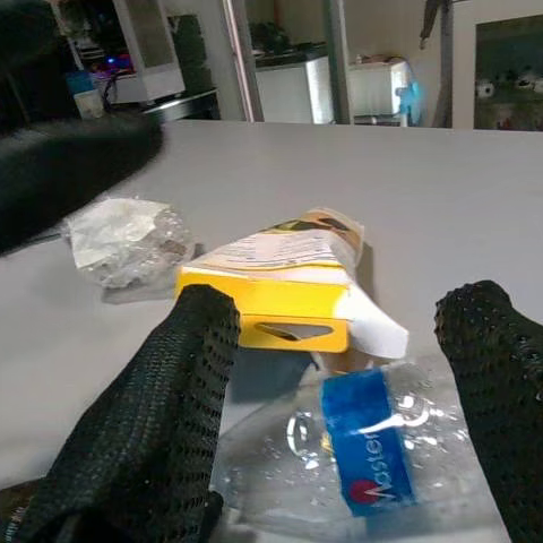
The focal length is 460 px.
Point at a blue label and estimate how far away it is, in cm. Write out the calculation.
Position in the image: (356, 407)
Endpoints: (349, 374), (381, 510)
Apparent size = sqrt((381 - 349)^2 + (510 - 374)^2) = 140 px
True size ≈ 4.8 cm
Distance from the camera = focal length * true size / apparent size = 460 * 4.8 / 140 = 15.8 cm
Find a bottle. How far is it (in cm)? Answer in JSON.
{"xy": [361, 457], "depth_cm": 15.3}
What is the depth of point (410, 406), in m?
0.163
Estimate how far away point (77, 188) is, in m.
0.112
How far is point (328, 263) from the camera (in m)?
0.230
